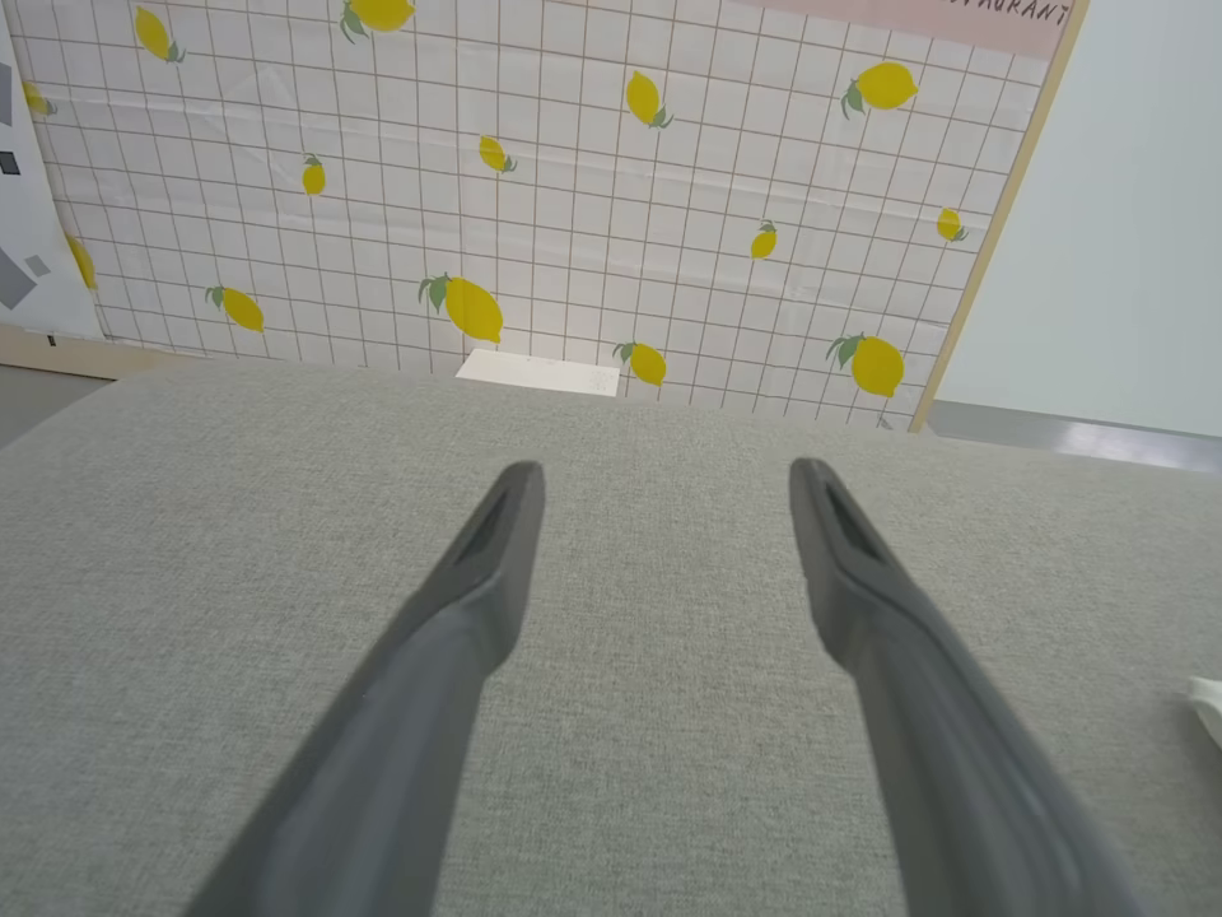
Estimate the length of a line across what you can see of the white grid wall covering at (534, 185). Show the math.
Physical span: about 118.1 cm
Endpoints: (38, 132), (985, 234)
Span in pixels = sqrt((985 - 38)^2 + (234 - 132)^2) = 952 px
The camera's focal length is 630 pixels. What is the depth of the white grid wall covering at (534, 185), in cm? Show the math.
Distance = focal length * physical span / span in pixels = 630 * 118.1 / 952 = 78.2 cm
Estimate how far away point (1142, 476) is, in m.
0.387
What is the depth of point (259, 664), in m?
0.210
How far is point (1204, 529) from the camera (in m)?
0.341
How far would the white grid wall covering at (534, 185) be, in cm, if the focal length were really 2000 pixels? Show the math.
Distance = focal length * physical span / span in pixels = 2000 * 118.1 / 952 = 248.1 cm
